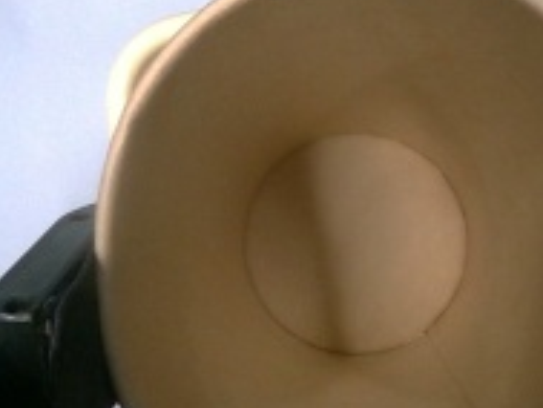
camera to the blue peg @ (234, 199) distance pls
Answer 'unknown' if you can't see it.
unknown

what depth is the paper cup @ (363, 242) at
Answer 'unknown' if you can't see it.
About 14.9 cm

For this image, determine the depth of pixel (337, 225).
About 14.9 cm

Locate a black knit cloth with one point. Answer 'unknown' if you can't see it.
unknown

